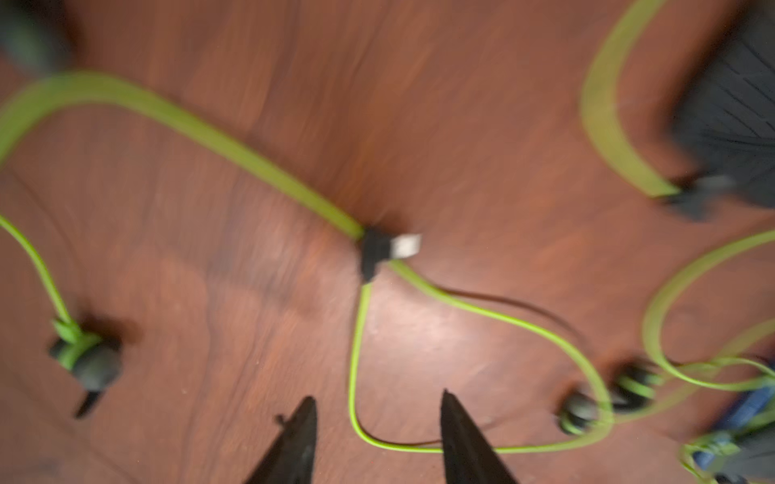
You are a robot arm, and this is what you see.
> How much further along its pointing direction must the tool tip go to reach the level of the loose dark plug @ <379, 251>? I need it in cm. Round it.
2 centimetres.
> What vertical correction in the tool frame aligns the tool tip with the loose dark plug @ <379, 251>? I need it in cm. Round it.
4 centimetres up.
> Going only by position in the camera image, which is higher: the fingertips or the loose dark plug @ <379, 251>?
The loose dark plug @ <379, 251>.
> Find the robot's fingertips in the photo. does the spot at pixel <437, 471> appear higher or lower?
Lower.
